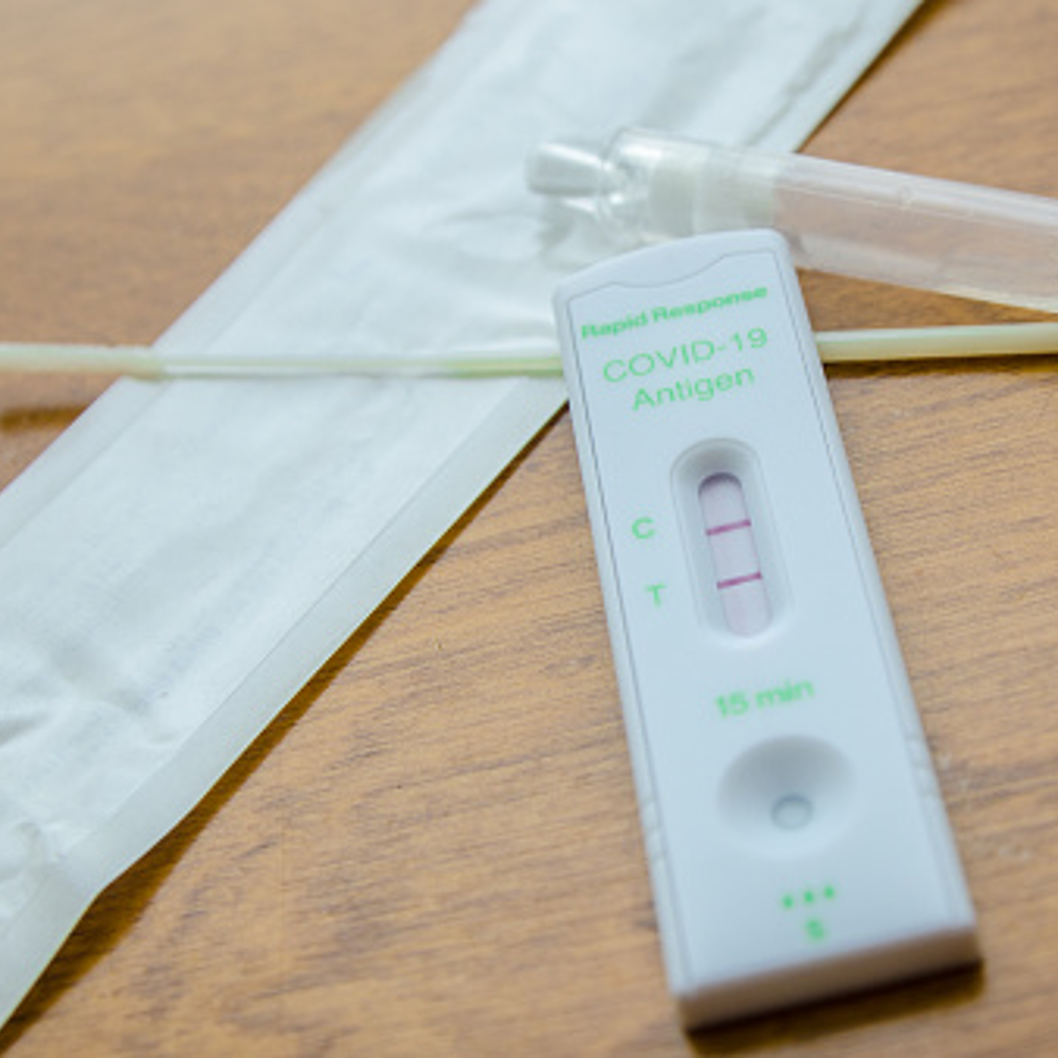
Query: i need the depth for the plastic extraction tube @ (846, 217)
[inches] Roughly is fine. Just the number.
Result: 8
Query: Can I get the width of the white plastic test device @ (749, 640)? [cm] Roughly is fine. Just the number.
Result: 2
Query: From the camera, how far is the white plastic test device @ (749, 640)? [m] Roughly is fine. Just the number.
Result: 0.17
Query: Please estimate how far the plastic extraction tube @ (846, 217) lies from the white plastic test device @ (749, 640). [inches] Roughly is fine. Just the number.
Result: 2
